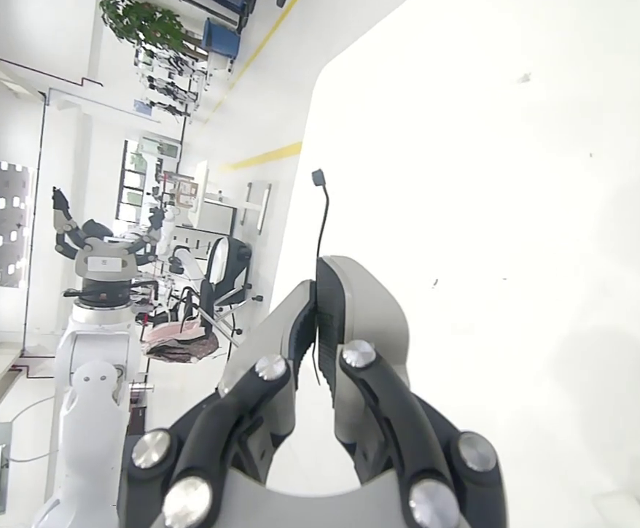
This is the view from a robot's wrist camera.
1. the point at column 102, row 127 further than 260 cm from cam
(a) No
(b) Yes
b
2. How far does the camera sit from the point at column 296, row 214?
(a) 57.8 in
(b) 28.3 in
b
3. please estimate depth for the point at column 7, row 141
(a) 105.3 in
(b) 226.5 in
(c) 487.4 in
b
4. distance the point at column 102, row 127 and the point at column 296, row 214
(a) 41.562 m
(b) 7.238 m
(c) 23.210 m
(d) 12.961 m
b
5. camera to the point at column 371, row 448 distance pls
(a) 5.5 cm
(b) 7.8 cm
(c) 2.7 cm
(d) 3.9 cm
b
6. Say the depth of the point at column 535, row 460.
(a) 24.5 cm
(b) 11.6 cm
a
